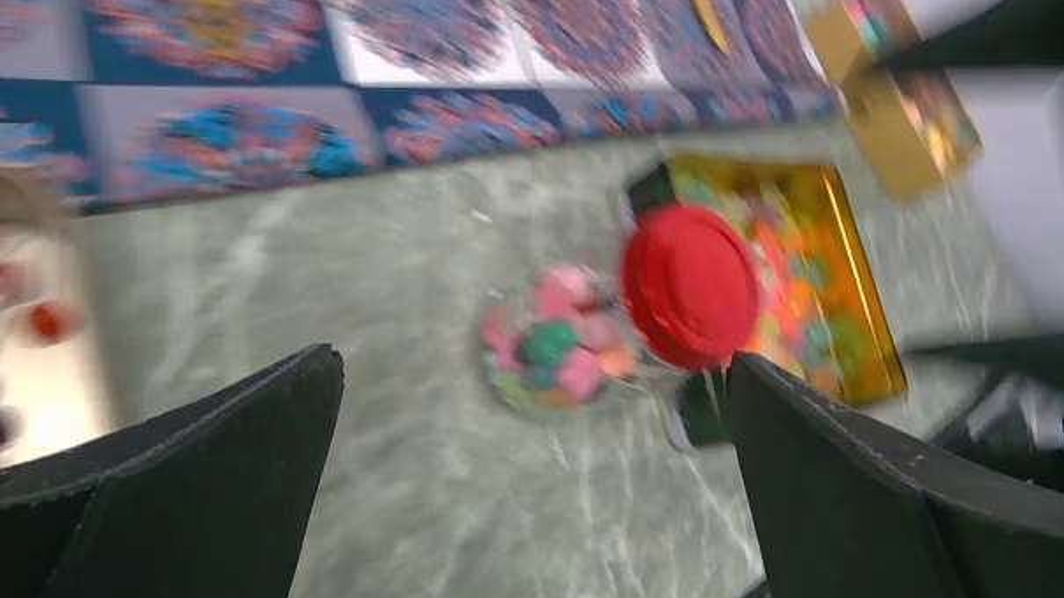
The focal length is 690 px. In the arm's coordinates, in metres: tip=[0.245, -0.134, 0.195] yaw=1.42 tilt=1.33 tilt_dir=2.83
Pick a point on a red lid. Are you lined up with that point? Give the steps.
Red lid: pixel (690, 285)
Spot straight below the gripper: (319, 464)
Offset right in the image ≈ 0.094 m
Offset up in the image ≈ 0.058 m
Image right, in the arm's axes = (cos(yaw), sin(yaw)) = (cos(1.42), sin(1.42)) = (0.150, 0.989)
Image up, in the arm's axes = (-sin(yaw), cos(yaw)) = (-0.989, 0.150)
Move = offset right × image right + offset up × image up = 0.094 × (0.150, 0.989) + 0.058 × (-0.989, 0.150) = (-0.043, 0.102) m
Target = tip + move = (0.245, -0.134) + (-0.043, 0.102) = (0.202, -0.032) m
Length of the move = √((-0.043)² + 0.102²) = 0.111 m
Lined up (within 0.02 m)? 0.111 ≥ 0.02, so no
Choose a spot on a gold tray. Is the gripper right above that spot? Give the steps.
Gold tray: pixel (827, 241)
Spot straight below the gripper: (319, 464)
Offset right in the image ≈ 0.330 m
Offset up in the image ≈ 0.183 m
Image right, in the arm's axes = (cos(yaw), sin(yaw)) = (cos(1.42), sin(1.42)) = (0.150, 0.989)
Image up, in the arm's axes = (-sin(yaw), cos(yaw)) = (-0.989, 0.150)
Move = offset right × image right + offset up × image up = 0.330 × (0.150, 0.989) + 0.183 × (-0.989, 0.150) = (-0.131, 0.354) m
Target = tip + move = (0.245, -0.134) + (-0.131, 0.354) = (0.114, 0.220) m
Length of the move = √((-0.131)² + 0.354²) = 0.377 m
Lined up (within 0.02 m)? 0.377 ≥ 0.02, so no
